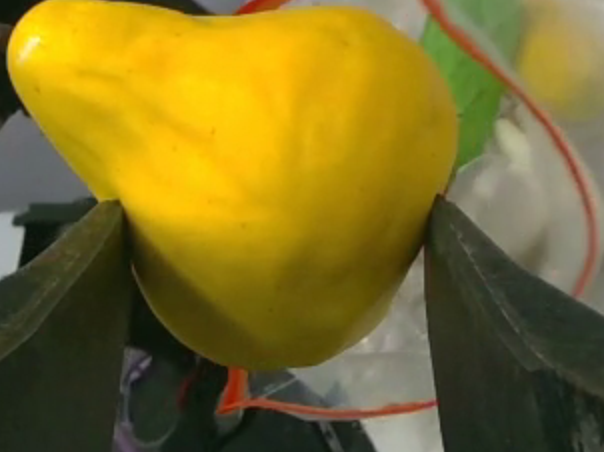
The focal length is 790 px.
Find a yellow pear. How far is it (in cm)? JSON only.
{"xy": [275, 149], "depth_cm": 12.1}
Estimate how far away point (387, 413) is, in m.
0.417
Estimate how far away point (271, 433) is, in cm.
48.3
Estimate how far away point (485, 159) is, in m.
0.300
